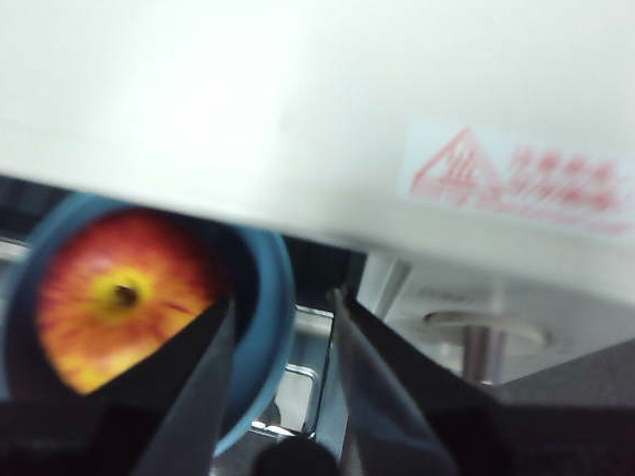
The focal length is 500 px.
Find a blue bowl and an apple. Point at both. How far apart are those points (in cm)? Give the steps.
Blue bowl: at (254, 253), depth ~ 18.7 cm
Apple: at (133, 275), depth ~ 18.1 cm
Difference across the image ~ 4.4 cm
Depth difference = 18.7 - 18.1 = 0.6 cm
Distance = sqrt(difference across the image**2 + depth difference**2) = sqrt(4.4**2 + 0.6**2) = 4.4 cm
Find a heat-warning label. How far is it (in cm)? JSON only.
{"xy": [469, 170], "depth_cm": 12.5}
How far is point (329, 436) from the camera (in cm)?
26.6
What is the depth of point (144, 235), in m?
0.184
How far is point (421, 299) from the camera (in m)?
0.149
